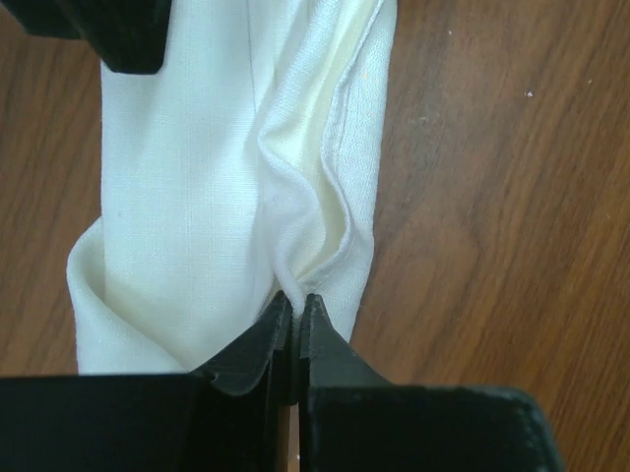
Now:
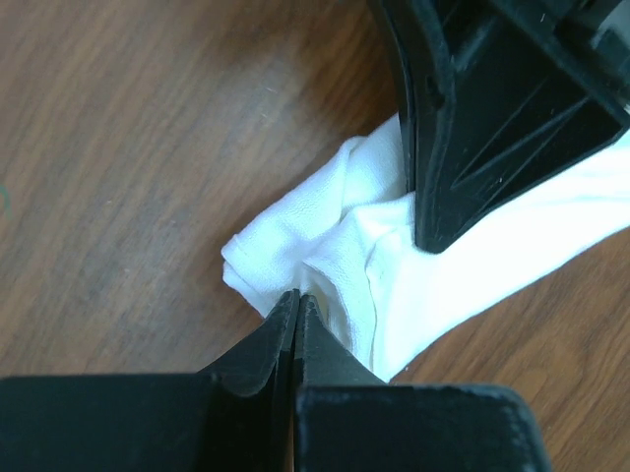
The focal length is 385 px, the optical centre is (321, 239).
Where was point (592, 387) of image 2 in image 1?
[494, 264]
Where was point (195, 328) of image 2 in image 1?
[35, 292]
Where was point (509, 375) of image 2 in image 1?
[390, 270]
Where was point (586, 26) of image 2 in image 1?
out of view
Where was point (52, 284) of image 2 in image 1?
out of view
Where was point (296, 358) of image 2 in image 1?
on the gripper
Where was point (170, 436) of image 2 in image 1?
on the gripper
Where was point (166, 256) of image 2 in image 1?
out of view
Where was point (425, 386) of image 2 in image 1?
on the gripper
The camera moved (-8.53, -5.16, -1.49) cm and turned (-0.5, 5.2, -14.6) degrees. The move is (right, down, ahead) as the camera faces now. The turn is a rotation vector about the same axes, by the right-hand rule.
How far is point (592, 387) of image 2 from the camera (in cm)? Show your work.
In image 1: (494, 264)
Lens distortion: small
Without the rotation = (494, 264) rotated by (0.5, -5.2, 14.6) degrees = (443, 297)
Disparity in x = 443 − 592 = -149 px
Pixels from centre = 443 − 321 = 122 px
Depth = (focal length × move right − pixels from centre × move ahead) ÷ disparity = (385 × (-8.53) − 122 × (-1.49)) ÷ (-149) = (-3284.05 − (-181.78)) ÷ (-149) = -3102.27 ÷ (-149) = 20.8 cm
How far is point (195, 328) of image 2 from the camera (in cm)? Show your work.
In image 1: (35, 292)
Lens distortion: small
Without the rotation = (35, 292) rotated by (0.5, -5.2, 14.6) degrees = (-27, 208)
Disparity in x = -27 − 195 = -222 px
Pixels from centre = -27 − 321 = -348 px
Depth = (focal length × move right − pixels from centre × move ahead) ÷ disparity = (385 × (-8.53) − (-348) × (-1.49)) ÷ (-222) = (-3284.05 − 518.52) ÷ (-222) = -3802.57 ÷ (-222) = 17.1 cm
